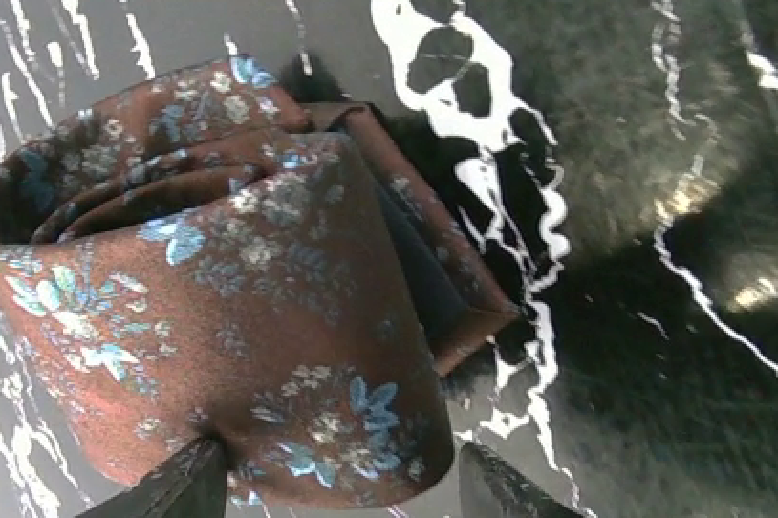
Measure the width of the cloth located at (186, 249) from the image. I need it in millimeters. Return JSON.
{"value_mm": 87}

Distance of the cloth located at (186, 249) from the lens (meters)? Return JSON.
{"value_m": 0.116}

